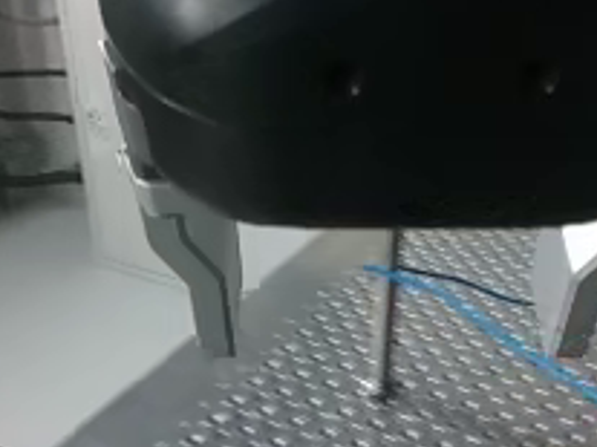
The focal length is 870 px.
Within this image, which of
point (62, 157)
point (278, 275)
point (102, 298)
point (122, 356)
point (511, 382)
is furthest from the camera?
point (62, 157)

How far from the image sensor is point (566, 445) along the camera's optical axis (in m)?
0.457

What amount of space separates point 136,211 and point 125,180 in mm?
72

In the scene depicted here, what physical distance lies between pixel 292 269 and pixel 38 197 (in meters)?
1.842

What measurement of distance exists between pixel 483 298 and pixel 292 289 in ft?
0.432

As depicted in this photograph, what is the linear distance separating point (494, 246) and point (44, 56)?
1.689 metres

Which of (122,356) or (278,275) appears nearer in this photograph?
(278,275)

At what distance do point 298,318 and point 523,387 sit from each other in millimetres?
154

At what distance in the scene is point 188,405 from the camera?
49.5 cm

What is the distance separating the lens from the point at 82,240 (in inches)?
83.98

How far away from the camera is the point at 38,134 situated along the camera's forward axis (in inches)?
87.67

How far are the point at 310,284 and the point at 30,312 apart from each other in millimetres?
1360

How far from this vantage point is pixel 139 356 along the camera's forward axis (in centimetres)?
170.0

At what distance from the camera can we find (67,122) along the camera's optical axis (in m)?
2.191

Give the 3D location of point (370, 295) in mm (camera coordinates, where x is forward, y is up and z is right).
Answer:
(601, -50, 50)

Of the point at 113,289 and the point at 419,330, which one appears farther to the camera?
the point at 113,289

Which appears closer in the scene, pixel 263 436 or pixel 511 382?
pixel 263 436

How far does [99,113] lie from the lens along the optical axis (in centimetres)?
185.8

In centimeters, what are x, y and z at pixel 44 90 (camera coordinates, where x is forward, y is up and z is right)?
(216.0, 31.6, -60.8)

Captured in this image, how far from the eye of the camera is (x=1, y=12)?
6.812 ft

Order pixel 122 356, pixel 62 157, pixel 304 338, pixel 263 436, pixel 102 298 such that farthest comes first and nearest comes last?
pixel 62 157, pixel 102 298, pixel 122 356, pixel 304 338, pixel 263 436

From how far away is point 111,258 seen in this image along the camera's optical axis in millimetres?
2009

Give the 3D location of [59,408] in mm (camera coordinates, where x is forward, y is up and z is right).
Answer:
(1561, -330, -427)
